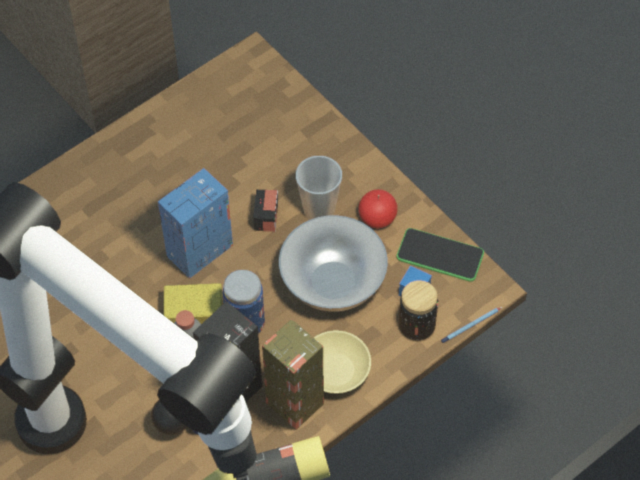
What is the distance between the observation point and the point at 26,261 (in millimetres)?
2093

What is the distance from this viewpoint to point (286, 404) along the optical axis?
2635mm

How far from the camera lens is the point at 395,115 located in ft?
13.665

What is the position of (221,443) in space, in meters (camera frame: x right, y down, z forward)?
(-0.130, 0.269, 2.135)

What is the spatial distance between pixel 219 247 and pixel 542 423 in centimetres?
117.1

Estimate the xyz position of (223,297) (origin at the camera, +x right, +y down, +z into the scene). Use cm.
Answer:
(-16.1, 9.6, 269.7)

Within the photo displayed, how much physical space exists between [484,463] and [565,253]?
600 mm

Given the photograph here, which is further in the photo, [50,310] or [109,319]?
[50,310]

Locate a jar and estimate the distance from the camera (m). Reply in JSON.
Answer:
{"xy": [418, 310], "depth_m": 2.686}

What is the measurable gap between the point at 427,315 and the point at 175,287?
44.1 cm

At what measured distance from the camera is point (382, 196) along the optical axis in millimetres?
2854

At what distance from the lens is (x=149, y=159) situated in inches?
117.19

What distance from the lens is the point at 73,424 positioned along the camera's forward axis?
104.49 inches

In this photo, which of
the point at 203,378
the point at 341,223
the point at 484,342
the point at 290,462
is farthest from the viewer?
the point at 484,342

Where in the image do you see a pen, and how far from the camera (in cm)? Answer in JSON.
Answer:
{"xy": [470, 325], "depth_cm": 278.0}

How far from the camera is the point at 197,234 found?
2753 millimetres

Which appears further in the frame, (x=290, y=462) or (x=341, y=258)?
(x=341, y=258)

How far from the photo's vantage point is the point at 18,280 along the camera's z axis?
2.185 m

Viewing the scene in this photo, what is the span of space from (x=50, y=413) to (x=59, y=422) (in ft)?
0.148
